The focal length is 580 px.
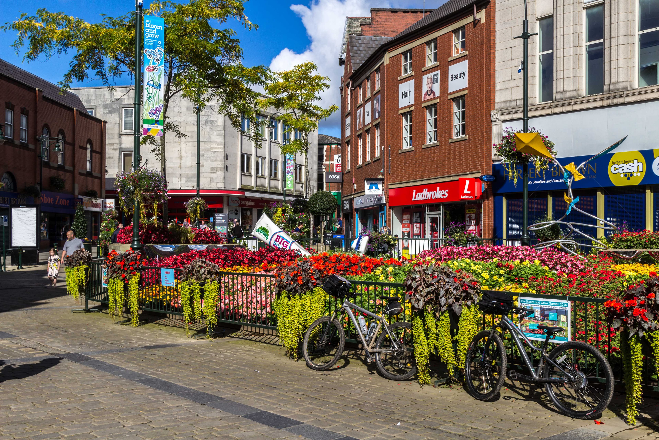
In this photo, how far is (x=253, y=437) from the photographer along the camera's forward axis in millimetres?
4793

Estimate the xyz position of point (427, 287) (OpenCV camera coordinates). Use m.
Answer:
(1.09, 0.75, 6.47)

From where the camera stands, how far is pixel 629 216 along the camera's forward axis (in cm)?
1938

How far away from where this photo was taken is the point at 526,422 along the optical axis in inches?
209

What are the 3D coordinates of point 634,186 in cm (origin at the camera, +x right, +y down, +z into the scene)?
(1013, -111, 1928)

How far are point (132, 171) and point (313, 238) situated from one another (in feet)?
33.8

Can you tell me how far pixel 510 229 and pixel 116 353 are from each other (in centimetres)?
1783

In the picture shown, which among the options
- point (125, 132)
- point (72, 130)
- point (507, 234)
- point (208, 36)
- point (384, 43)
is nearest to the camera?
point (208, 36)

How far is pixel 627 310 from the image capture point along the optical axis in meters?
5.18

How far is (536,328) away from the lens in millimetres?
6051

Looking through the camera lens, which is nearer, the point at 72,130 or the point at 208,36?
the point at 208,36

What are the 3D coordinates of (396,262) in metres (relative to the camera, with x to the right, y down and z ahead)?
(1.14, 0.73, 9.95)

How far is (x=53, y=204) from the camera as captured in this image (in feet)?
122

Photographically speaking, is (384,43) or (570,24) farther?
(384,43)

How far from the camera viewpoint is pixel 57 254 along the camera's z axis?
2464 centimetres

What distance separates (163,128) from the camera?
1720 centimetres

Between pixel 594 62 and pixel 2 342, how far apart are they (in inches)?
787

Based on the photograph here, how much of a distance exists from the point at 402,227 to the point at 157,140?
29.3 meters

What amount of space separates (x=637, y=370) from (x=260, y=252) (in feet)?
28.3

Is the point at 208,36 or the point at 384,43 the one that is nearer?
the point at 208,36

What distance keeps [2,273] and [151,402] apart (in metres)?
19.3

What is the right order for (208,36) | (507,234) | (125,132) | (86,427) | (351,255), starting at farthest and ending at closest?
(125,132), (507,234), (208,36), (351,255), (86,427)

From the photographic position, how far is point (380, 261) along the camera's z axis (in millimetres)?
9945
